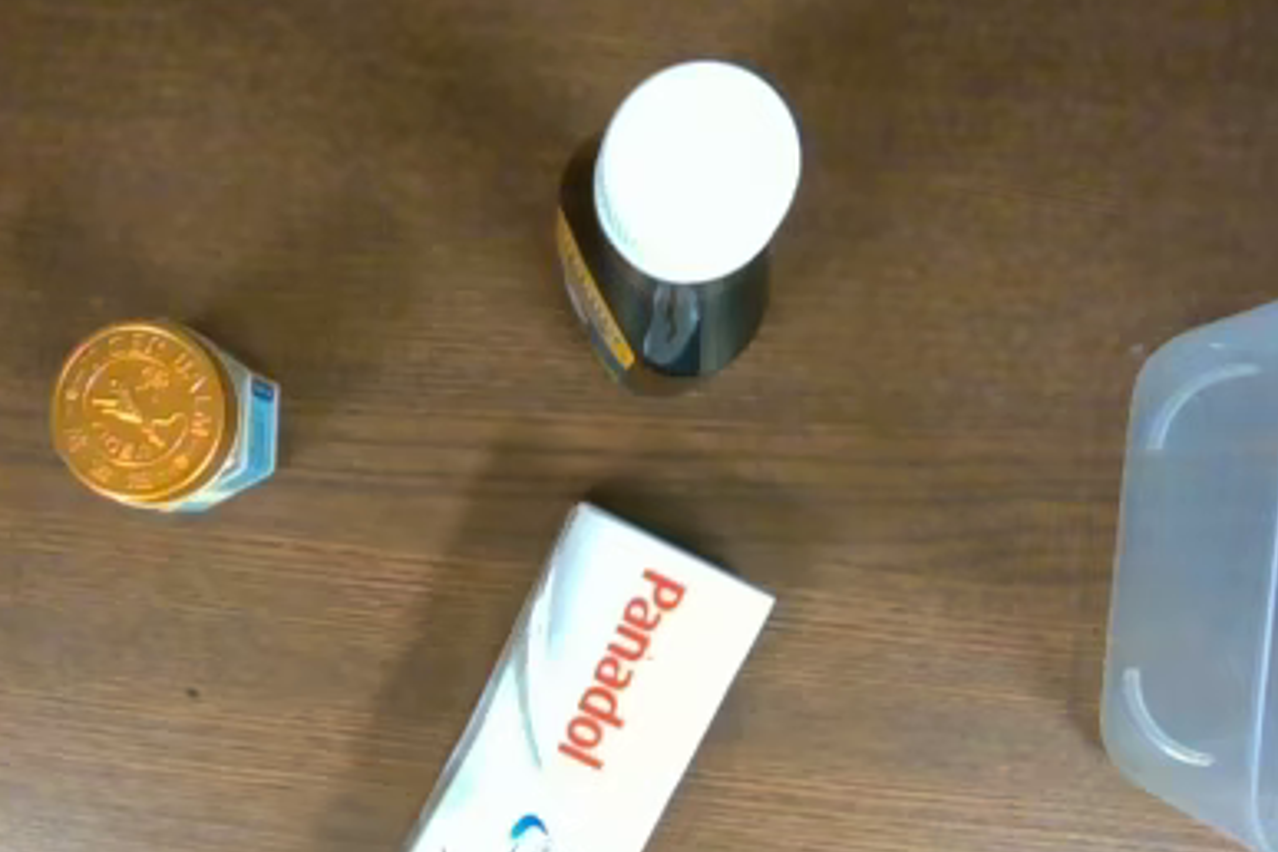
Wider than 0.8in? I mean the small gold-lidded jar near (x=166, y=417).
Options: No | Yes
Yes
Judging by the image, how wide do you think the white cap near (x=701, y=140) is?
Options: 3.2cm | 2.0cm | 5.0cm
3.2cm
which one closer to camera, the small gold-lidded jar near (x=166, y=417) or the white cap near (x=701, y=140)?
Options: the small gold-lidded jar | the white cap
the white cap
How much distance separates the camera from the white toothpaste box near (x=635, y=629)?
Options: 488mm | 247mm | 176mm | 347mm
247mm
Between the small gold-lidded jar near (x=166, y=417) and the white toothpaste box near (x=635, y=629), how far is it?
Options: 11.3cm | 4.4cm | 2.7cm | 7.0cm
11.3cm
